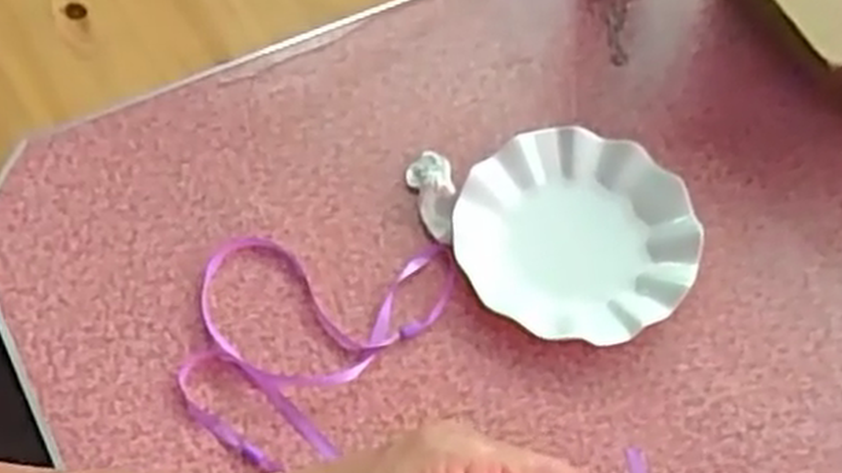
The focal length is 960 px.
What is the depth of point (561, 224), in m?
0.724
